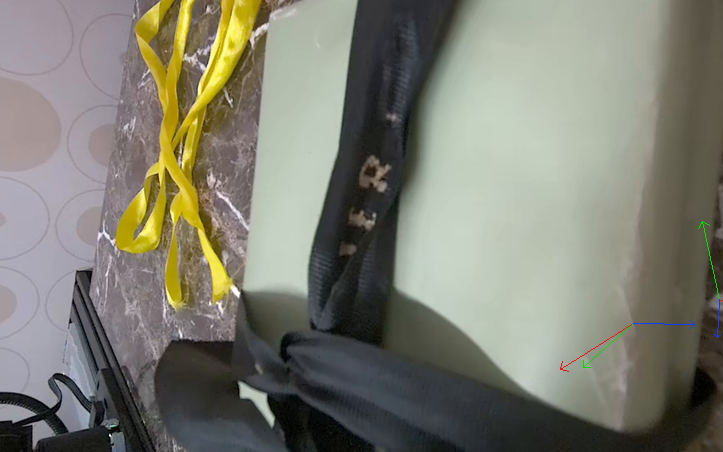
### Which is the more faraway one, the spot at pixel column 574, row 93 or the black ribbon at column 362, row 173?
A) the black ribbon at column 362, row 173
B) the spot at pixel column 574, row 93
A

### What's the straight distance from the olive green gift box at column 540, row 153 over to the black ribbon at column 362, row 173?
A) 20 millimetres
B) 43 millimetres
B

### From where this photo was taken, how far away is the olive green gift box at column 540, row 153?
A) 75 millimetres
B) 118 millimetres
A

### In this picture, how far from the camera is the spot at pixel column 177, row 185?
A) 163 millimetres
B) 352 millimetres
B

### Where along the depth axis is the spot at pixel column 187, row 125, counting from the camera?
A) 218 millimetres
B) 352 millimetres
B

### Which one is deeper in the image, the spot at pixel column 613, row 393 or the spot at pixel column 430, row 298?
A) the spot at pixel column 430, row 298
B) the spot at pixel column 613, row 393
A

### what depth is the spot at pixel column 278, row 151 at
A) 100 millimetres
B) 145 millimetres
B

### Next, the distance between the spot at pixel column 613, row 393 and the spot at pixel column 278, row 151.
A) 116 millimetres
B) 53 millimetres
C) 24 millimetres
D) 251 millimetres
A

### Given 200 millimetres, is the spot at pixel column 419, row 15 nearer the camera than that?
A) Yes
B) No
A

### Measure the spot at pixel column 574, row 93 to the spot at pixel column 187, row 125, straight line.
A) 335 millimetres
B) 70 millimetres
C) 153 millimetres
A

